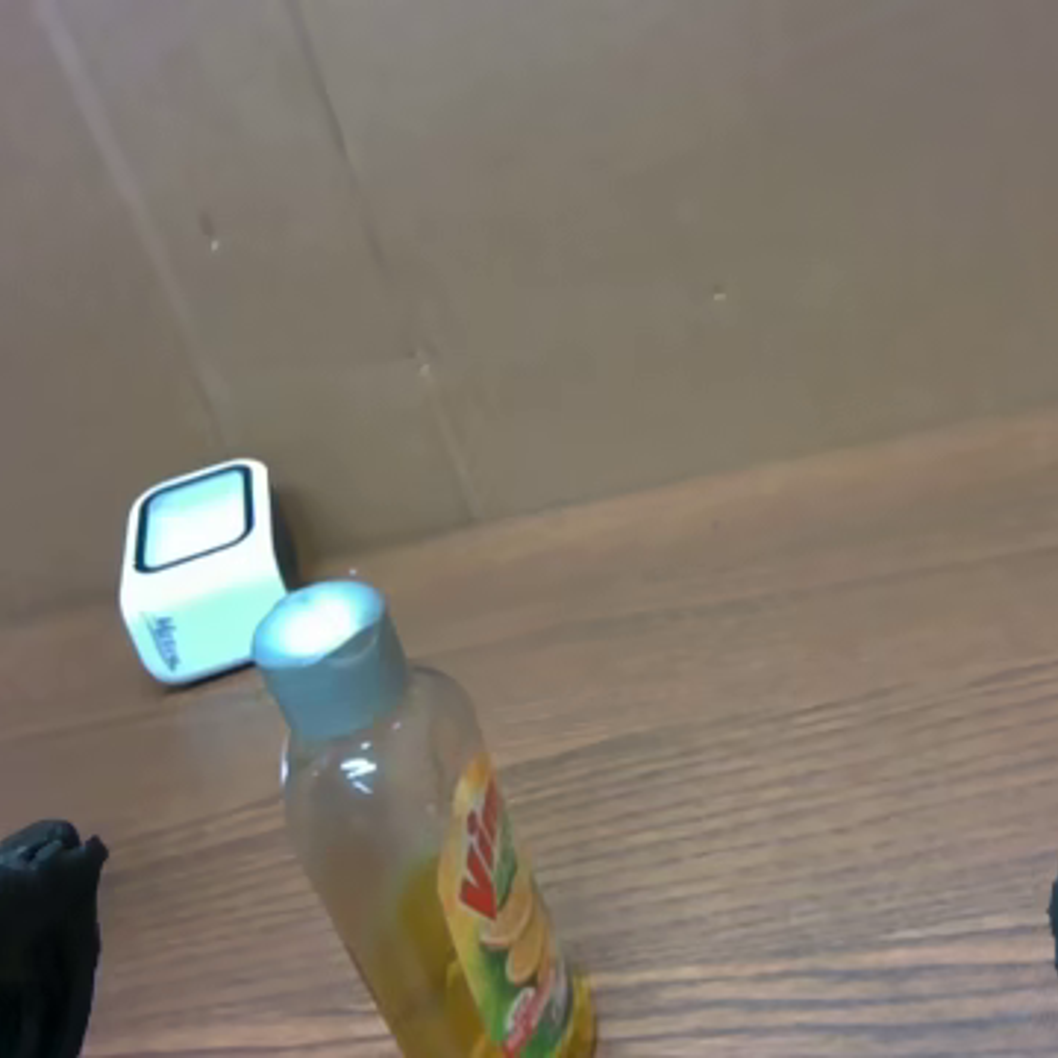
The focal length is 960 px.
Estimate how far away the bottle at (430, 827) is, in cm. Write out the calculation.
True span ≈ 4.8 cm
Opposite edges: (310, 878), (500, 799)
Apparent span = √((500 − 310)² + (878 − 799)²) = 206 px
Depth = focal length × true span ÷ apparent span = 960 × 4.8 ÷ 206 = 22.4 cm
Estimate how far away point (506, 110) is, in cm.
53.9
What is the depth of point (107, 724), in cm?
53.8
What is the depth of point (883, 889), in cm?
30.5
